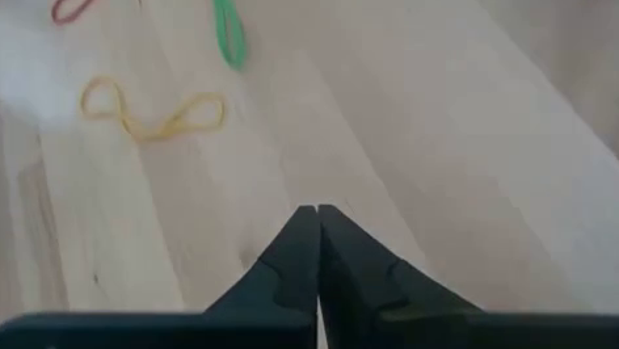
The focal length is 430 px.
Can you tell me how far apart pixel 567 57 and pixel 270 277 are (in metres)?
0.205

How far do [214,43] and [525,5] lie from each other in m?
0.193

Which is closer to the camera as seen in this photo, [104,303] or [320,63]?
[320,63]

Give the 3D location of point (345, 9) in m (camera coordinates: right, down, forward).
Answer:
(0.022, -0.102, 0.263)

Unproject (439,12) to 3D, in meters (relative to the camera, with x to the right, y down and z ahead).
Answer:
(0.072, -0.090, 0.239)

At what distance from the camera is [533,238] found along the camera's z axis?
0.199 m

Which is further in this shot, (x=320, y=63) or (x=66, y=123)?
(x=66, y=123)

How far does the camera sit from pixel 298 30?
272 mm

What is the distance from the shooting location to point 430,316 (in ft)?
0.189

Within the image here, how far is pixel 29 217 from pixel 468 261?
1.074ft

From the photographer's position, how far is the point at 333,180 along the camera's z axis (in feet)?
0.789

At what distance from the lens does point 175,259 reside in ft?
0.879

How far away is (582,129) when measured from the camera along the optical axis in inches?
7.93

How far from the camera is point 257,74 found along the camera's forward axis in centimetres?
27.7

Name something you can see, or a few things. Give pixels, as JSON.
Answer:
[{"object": "green band", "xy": [228, 20]}]

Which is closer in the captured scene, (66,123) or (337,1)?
(337,1)

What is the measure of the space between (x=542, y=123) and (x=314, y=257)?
17.5 centimetres

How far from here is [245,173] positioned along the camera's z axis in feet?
0.863
